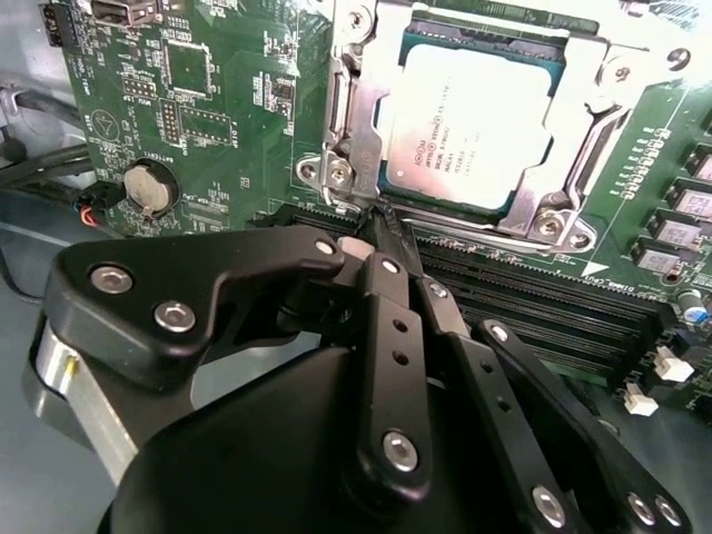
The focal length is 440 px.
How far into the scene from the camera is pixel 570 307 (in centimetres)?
15.9

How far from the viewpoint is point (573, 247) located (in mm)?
146

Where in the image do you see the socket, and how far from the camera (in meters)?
(344,144), 0.144 meters

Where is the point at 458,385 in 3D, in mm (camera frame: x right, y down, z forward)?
(22, 26, 93)

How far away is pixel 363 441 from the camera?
63 mm

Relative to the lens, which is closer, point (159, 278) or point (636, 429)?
point (159, 278)

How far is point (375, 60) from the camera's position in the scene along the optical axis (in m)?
0.124

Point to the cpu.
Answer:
(474, 128)

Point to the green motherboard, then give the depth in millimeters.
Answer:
[213, 100], 153 millimeters

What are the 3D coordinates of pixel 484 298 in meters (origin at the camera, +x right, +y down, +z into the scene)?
(0.049, 0.013, 0.167)

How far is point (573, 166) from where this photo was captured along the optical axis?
12.8cm

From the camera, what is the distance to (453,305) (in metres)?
0.127

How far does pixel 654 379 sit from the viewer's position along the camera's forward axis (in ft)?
0.493

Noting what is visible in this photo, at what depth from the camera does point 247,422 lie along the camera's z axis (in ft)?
0.218

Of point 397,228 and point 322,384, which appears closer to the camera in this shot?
point 322,384

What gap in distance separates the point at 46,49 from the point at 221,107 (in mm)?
88

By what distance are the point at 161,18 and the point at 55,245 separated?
0.415ft

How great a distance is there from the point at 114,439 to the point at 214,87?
12.1cm

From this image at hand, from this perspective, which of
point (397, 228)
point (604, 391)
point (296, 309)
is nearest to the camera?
point (296, 309)

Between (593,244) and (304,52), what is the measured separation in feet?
0.363
